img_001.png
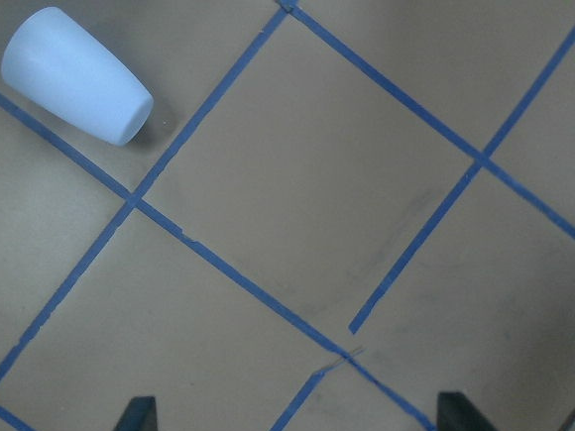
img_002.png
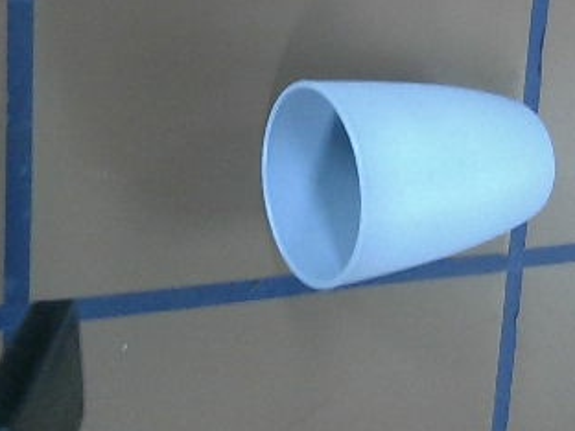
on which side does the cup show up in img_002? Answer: right
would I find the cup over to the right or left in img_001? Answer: left
